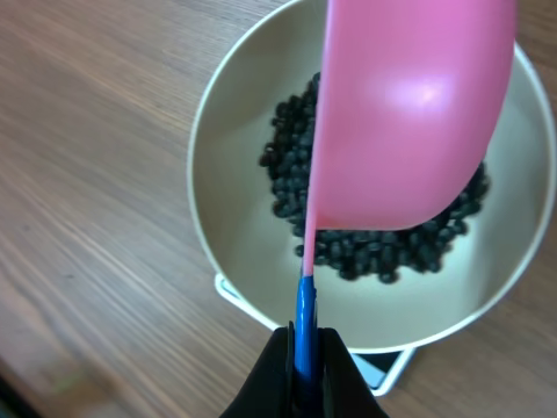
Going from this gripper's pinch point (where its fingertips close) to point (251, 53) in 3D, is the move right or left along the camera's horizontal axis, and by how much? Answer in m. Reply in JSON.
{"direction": "left", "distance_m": 0.021}

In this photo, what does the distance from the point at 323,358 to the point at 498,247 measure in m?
0.13

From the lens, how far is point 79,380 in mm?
402

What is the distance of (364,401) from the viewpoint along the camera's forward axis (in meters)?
0.06

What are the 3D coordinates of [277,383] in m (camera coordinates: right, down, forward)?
(0.000, 0.030, 0.065)

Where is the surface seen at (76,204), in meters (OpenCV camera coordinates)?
(-0.200, -0.004, 0.389)

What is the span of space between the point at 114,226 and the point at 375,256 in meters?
0.26

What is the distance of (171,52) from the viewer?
332 millimetres

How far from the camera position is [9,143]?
0.43 meters

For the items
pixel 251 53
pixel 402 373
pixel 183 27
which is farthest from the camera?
pixel 183 27

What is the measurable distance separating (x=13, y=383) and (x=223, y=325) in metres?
0.30

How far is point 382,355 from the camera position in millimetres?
250

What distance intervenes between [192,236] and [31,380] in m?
0.28

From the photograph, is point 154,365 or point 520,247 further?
point 154,365

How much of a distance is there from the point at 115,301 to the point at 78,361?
8.8 centimetres

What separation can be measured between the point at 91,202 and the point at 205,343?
17.8cm

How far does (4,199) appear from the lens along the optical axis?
1.428 feet

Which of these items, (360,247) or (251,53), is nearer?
(251,53)

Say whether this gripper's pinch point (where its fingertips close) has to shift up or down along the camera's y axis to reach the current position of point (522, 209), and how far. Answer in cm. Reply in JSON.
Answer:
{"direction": "up", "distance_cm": 3.4}

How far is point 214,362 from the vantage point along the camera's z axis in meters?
0.33

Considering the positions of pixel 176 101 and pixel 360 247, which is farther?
pixel 176 101

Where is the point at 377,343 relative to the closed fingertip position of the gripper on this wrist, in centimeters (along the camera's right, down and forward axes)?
(3.9, 2.7, 7.5)

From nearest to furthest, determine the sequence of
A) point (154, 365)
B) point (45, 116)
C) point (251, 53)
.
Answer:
point (251, 53), point (154, 365), point (45, 116)

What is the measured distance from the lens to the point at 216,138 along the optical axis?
209 mm

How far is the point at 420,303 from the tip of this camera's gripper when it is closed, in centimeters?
11.7

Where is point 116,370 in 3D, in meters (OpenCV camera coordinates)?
(-0.157, 0.158, 0.379)

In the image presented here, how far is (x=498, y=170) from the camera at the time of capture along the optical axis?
0.622 ft
